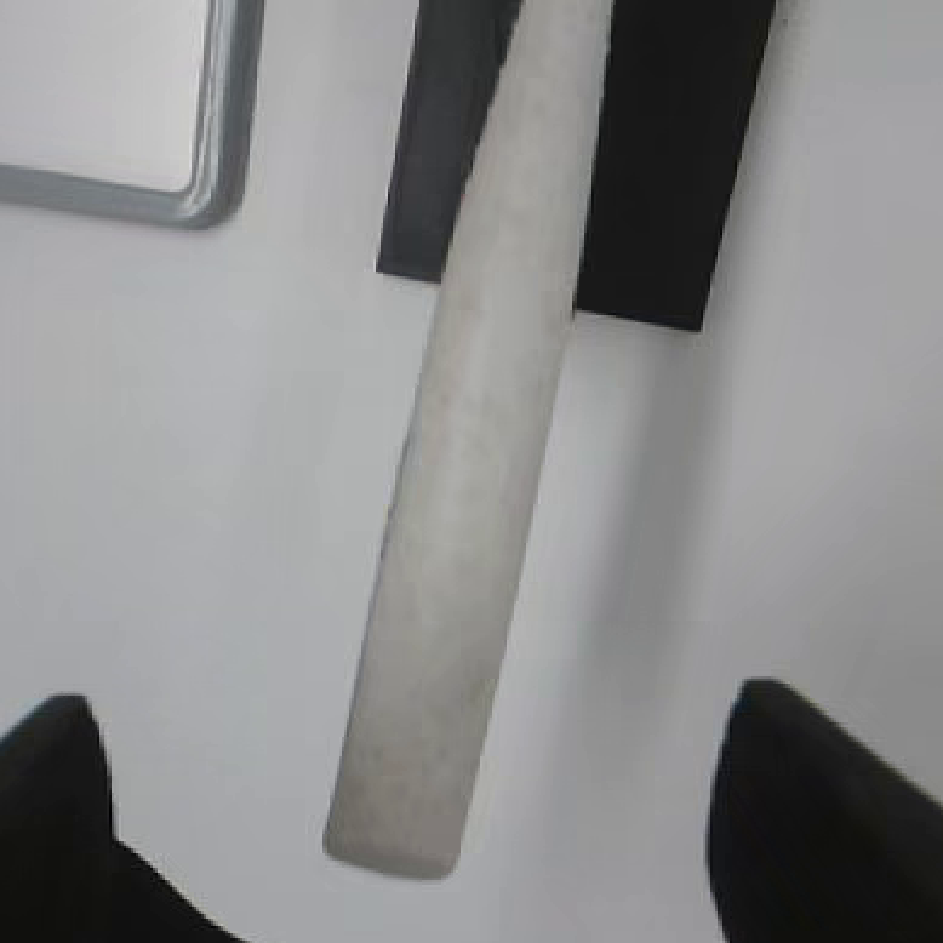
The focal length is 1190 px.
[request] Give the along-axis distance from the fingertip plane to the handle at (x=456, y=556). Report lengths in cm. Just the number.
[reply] 3.3
